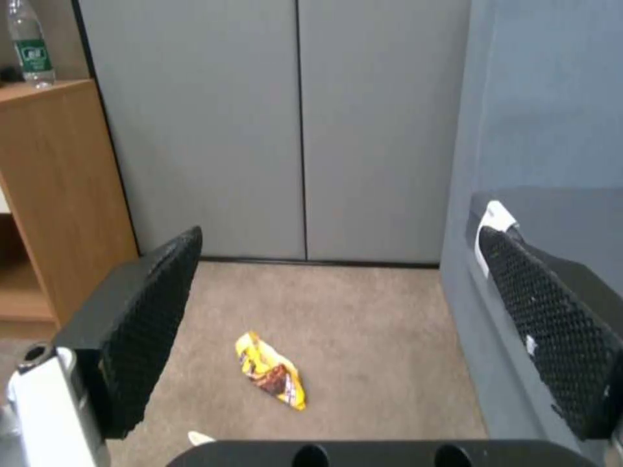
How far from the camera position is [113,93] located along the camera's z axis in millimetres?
858

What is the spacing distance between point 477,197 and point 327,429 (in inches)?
17.35

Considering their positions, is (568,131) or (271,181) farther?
(271,181)

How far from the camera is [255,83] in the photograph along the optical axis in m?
0.810

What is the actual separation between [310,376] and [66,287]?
0.602 m

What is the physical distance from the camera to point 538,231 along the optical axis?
429mm

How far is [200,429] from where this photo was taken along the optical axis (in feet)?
1.952

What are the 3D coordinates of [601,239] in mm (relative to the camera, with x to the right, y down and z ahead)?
(378, 8, 409)

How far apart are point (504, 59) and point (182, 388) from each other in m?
0.795

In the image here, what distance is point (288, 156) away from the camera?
0.882 meters

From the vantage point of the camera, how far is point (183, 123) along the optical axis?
87.0 cm

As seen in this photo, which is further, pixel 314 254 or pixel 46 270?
pixel 314 254

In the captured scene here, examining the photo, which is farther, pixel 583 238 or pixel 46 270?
pixel 46 270

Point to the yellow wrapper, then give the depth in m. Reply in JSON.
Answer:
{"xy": [272, 371], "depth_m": 0.670}

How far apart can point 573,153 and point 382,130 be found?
0.395 m

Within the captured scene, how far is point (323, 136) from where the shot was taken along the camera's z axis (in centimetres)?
84.6

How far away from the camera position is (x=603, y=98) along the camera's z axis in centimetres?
55.0

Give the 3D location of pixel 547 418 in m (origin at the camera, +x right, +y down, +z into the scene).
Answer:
(0.289, 0.173, 0.384)
